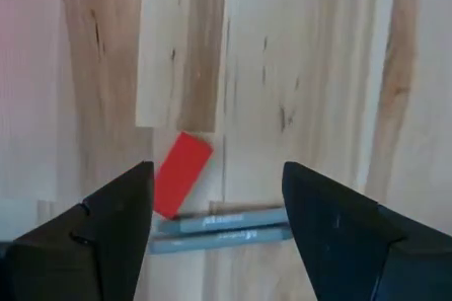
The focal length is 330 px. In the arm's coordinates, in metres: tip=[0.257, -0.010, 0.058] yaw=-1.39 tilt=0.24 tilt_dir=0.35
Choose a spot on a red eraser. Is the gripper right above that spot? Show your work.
Red eraser: pixel (191, 150)
Where the gripper would land: (219, 141)
Gap right in the image ≈ -0.016 m
Gap up in the image ≈ -0.004 m
Image right, in the arm's axes = (cos(yaw), sin(yaw)) = (cos(-1.39), sin(-1.39)) = (0.180, -0.984)
Image up, in the arm's axes = (-sin(yaw), cos(yaw)) = (0.984, 0.180)
Move = gap right × image right + gap up × image up = -0.016 × (0.180, -0.984) + (-0.004) × (0.984, 0.180) = (-0.007, 0.015) m
Goal = tip + move = (0.257, -0.010) + (-0.007, 0.015) = (0.250, 0.005) m
Distance to move = √((-0.007)² + 0.015²) = 0.017 m
Lined up (within 0.02 m)? 0.017 < 0.02, so yes
